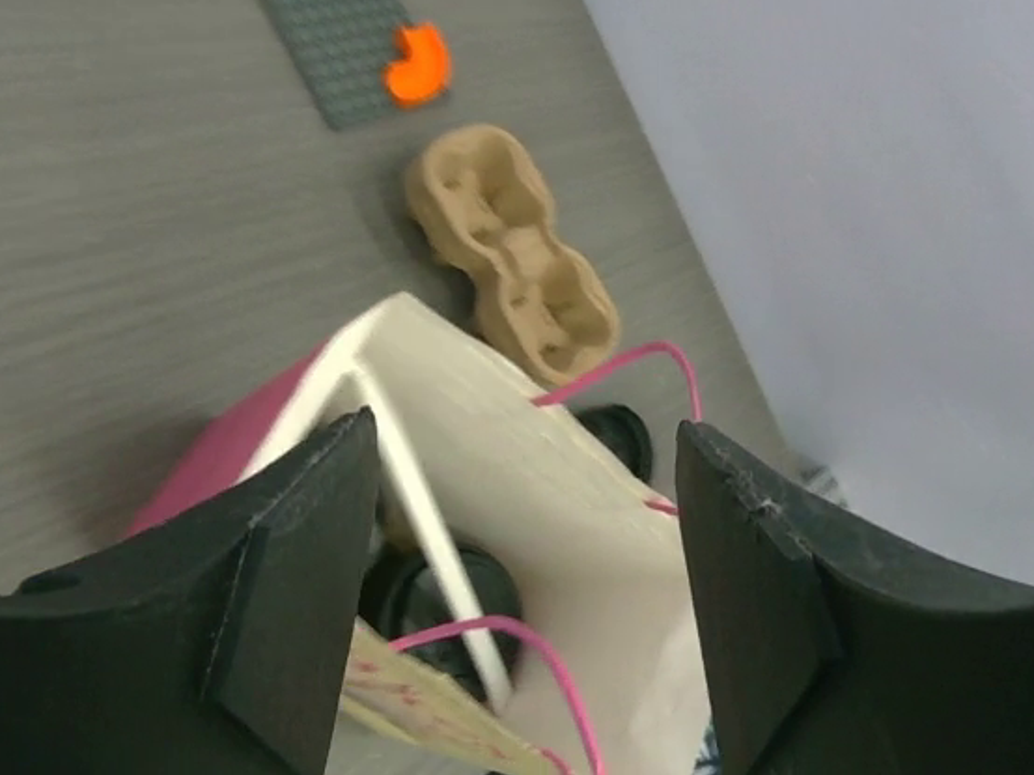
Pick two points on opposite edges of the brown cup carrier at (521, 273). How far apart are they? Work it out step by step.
Physical size ~ 21.0 cm
Edges: (442, 135), (579, 373)
Size in pixels = sqrt((579 - 442)**2 + (373 - 135)**2) = 275 px
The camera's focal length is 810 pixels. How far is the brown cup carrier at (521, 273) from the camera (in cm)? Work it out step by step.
Depth = focal length * physical size / size in pixels = 810 * 21.0 / 275 = 61.9 cm
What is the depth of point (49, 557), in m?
0.45
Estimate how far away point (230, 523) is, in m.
0.09
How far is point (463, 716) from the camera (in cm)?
32.5
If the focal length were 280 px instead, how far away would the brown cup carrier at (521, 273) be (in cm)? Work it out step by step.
Depth = focal length * physical size / size in pixels = 280 * 21.0 / 275 = 21.4 cm
